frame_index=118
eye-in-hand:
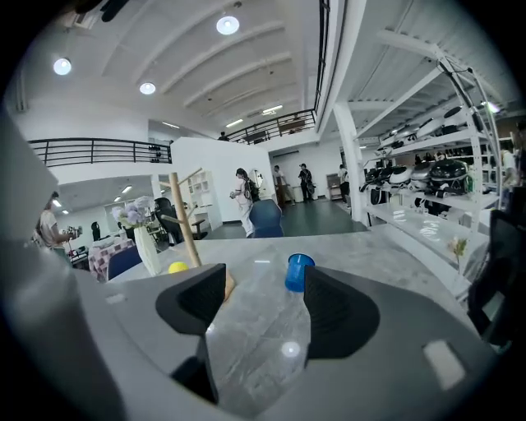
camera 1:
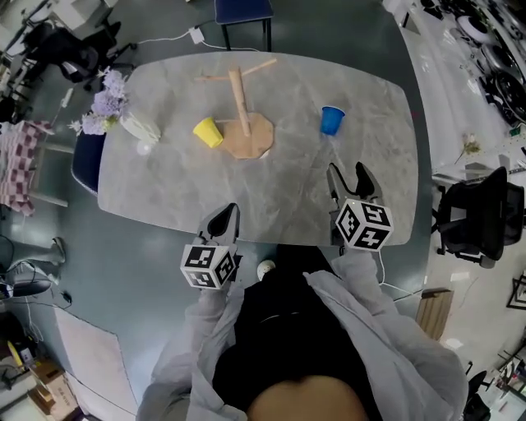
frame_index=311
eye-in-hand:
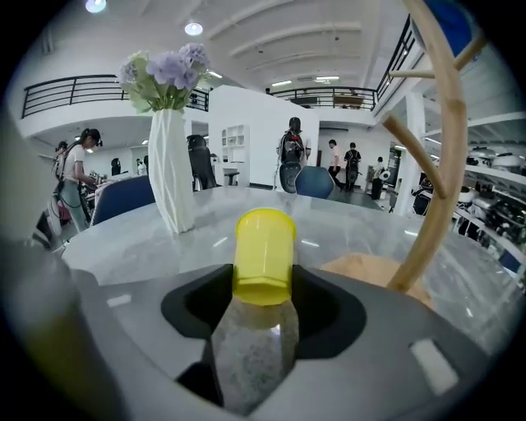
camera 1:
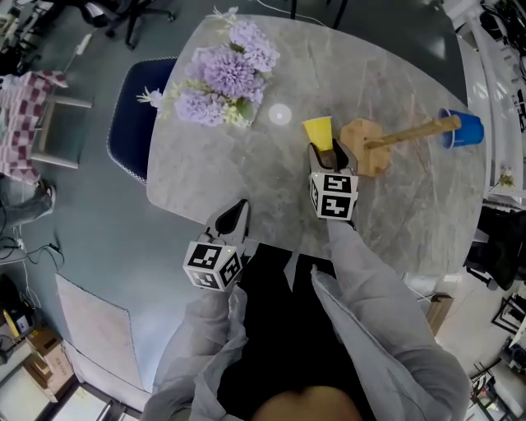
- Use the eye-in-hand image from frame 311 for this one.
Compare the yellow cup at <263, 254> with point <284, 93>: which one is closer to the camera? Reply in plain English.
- The yellow cup at <263, 254> is nearer the lens.
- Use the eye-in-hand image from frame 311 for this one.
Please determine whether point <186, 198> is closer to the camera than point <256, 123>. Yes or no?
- Yes
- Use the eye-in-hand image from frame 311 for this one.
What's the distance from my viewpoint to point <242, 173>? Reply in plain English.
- The camera is 3.7 m from point <242, 173>.
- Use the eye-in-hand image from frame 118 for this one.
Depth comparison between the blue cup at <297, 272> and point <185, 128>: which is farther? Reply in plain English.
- Point <185, 128> is farther.
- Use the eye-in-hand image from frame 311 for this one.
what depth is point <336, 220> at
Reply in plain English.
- Somewhere near 0.3 m.
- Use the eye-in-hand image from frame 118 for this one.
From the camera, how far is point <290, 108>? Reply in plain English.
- Roughly 6.4 m.
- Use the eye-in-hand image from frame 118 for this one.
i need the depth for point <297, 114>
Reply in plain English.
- Looks like 4.2 m.
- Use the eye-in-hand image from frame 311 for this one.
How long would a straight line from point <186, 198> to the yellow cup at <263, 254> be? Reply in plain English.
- roughly 0.2 m
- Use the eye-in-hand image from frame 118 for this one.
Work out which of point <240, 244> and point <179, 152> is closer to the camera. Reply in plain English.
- That would be point <240, 244>.
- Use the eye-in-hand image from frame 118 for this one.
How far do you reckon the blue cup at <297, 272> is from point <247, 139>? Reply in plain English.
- ~5.7 m
